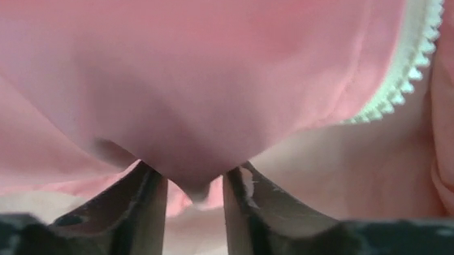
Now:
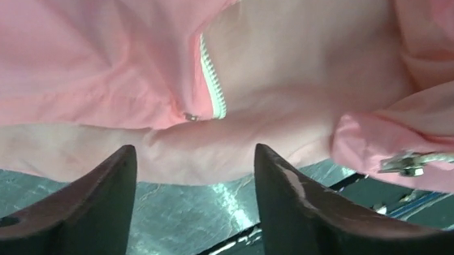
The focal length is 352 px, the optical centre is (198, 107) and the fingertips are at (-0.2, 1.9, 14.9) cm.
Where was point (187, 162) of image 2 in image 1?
out of view
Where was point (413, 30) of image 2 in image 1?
[450, 163]
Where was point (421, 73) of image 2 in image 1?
[452, 208]
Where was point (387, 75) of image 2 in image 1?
[415, 193]
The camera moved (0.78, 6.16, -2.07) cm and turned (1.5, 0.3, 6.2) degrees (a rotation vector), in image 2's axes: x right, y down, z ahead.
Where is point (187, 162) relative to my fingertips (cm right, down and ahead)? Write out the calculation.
Match in image 1: out of view, so can't triangulate
Estimated depth ≈ 22.8 cm
Right of the camera = (x − centre x) × depth ÷ focal length = (187 − 198) × 22.8 ÷ 352 = -0.7 cm
Down from the camera = (y − centre y) × depth ÷ focal length = (162 − 107) × 22.8 ÷ 352 = 3.6 cm
Offset = (right, down, depth) − fingertips = (-0.7, 3.6, 22.8) − (-0.2, 1.9, 14.9) = (-0.5, 1.7, 7.9) cm
Is that point where the fingertips would close? no
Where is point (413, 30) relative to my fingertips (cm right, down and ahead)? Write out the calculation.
Match in image 1: (450, 163)
Lens distortion: small
Without the rotation = (450, 163) rotated by (-1.5, -0.3, -6.2) degrees = (453, 145)
Shift in y = 145 − 30 = 115 px
Pixels from centre = 145 − 107 = 38 px
Depth = (focal length × move down − pixels from centre × move ahead) ÷ shift = (352 × 6.16 − 38 × (-2.07)) ÷ 115 = (2168.32 − (-78.66)) ÷ 115 = 2246.98 ÷ 115 = 19.5 cm
Right of the camera = (x − centre x) × depth ÷ focal length = (413 − 198) × 19.5 ÷ 352 = 11.9 cm
Down from the camera = (y − centre y) × depth ÷ focal length = (30 − 107) × 19.5 ÷ 352 = -4.3 cm
Offset = (right, down, depth) − fingertips = (11.9, -4.3, 19.5) − (-0.2, 1.9, 14.9) = (12.1, -6.2, 4.6) cm
Is that point where the fingertips would close? no
